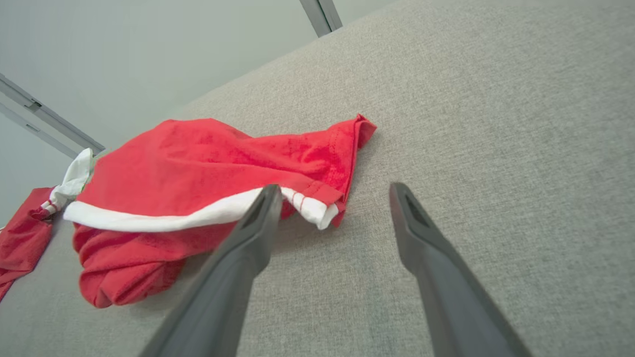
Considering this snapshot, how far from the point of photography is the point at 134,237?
0.686 ft

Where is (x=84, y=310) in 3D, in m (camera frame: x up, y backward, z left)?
(-0.131, -0.271, 0.230)

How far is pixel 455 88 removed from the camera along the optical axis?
0.671 feet

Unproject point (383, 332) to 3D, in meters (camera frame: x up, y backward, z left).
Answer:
(-0.081, -0.144, -0.035)

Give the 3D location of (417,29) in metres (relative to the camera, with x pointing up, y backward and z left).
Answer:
(0.155, -0.277, -0.105)

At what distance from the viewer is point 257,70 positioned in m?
0.438

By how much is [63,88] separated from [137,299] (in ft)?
3.529

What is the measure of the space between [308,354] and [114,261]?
14.8cm

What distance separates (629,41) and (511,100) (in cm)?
8.5

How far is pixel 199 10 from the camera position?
69.2 cm

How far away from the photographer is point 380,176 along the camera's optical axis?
19.1cm

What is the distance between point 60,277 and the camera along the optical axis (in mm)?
329

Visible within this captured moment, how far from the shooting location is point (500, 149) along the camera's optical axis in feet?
0.529

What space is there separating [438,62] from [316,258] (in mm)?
192

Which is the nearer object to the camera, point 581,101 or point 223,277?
point 223,277

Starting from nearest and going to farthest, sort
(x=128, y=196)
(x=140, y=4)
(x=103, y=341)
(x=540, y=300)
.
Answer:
(x=540, y=300) → (x=128, y=196) → (x=103, y=341) → (x=140, y=4)

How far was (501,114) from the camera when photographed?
6.83 inches

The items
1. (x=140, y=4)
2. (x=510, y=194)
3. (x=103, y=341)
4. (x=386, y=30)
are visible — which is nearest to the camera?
(x=510, y=194)

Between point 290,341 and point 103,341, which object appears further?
point 103,341

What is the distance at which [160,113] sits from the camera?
0.947 metres

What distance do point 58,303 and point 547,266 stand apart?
0.445 metres

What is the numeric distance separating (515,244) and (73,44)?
1.115 meters
